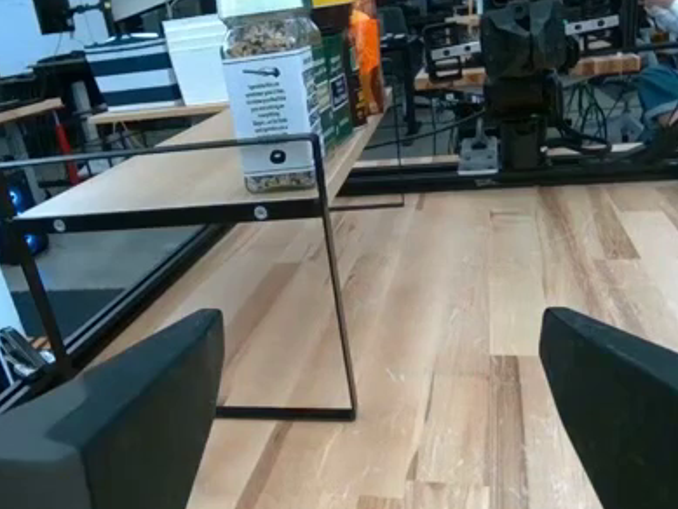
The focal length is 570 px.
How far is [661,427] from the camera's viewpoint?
0.07 meters

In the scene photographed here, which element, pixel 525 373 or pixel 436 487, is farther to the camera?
pixel 525 373

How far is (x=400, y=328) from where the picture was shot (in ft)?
1.47

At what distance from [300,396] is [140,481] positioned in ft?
1.04

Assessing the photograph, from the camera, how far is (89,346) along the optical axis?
0.47 meters

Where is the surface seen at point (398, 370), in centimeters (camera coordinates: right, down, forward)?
(4.1, 8.1, 39.6)

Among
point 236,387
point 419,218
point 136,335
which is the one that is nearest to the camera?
point 236,387

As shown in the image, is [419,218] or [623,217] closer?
[623,217]

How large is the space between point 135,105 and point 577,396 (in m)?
2.67

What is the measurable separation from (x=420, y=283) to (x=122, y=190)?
10.56 inches

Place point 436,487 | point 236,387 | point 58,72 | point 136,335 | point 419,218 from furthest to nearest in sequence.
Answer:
point 58,72
point 419,218
point 136,335
point 236,387
point 436,487

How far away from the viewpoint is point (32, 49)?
428.6 cm

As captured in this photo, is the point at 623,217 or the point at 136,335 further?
the point at 623,217

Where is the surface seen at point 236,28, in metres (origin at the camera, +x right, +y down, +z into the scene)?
(-0.053, -0.116, 0.286)

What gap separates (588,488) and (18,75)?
186.84 inches

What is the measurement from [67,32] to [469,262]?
4.91m

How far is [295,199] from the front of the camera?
0.997 ft

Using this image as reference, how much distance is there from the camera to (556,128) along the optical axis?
2.409 ft

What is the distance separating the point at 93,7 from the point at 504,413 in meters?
5.33

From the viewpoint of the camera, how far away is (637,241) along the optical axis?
53.4cm

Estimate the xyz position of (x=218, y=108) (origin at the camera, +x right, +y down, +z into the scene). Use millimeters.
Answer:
(-503, -609, 2343)

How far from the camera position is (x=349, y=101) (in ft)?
1.41

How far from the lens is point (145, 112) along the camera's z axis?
244.1 cm
